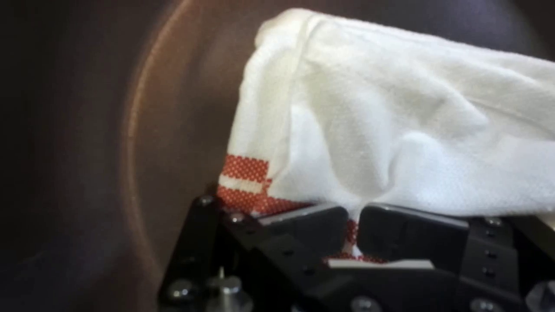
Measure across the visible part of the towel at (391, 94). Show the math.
Real size ≈ 7.1 cm
Edges: (386, 202), (395, 28)
Size in pixels = √((395 − 386)² + (202 − 28)²) = 174 px
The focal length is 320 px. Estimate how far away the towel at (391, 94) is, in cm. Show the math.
Depth = focal length × real size / size in pixels = 320 × 7.1 / 174 = 13.1 cm
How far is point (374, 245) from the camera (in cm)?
12.6
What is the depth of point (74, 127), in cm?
13.6
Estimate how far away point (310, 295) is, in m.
0.074
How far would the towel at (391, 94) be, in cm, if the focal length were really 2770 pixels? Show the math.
Depth = focal length × real size / size in pixels = 2770 × 7.1 / 174 = 113.0 cm
